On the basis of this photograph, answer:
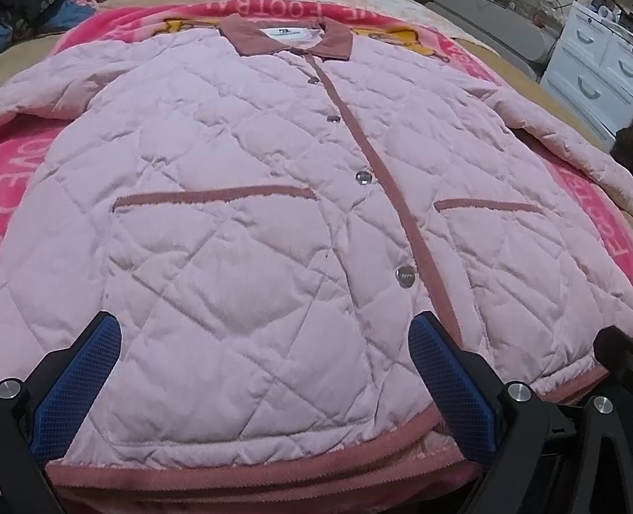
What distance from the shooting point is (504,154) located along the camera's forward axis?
0.379 meters

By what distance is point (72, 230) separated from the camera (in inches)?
7.66

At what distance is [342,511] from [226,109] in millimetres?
370

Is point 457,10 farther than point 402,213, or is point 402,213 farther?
point 457,10

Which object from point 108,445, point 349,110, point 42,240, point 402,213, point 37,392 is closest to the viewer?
point 37,392

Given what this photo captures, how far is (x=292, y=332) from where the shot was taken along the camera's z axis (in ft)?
0.622

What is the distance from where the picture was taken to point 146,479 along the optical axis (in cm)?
14.4

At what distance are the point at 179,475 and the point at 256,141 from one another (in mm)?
264

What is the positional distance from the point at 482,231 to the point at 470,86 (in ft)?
1.059

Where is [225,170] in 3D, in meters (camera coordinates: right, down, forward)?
(-0.070, -0.066, 0.258)

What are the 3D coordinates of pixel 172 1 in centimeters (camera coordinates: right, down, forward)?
(-37.7, -70.8, 72.8)

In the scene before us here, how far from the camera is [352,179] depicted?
0.925ft

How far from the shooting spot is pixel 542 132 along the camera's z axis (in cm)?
43.4

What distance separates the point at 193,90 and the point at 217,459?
0.362 metres

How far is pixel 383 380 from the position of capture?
7.70 inches

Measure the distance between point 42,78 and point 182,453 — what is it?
44.9 centimetres

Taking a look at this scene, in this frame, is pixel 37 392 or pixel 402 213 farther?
pixel 402 213

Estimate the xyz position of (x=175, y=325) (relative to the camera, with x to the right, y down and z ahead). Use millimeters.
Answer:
(-74, 38, 178)

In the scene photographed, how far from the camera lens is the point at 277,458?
16.5cm

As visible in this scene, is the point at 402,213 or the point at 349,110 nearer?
the point at 402,213

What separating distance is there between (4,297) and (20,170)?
0.183 metres

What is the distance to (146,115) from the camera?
0.978 feet

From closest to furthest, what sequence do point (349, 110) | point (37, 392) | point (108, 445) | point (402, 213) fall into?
point (37, 392)
point (108, 445)
point (402, 213)
point (349, 110)
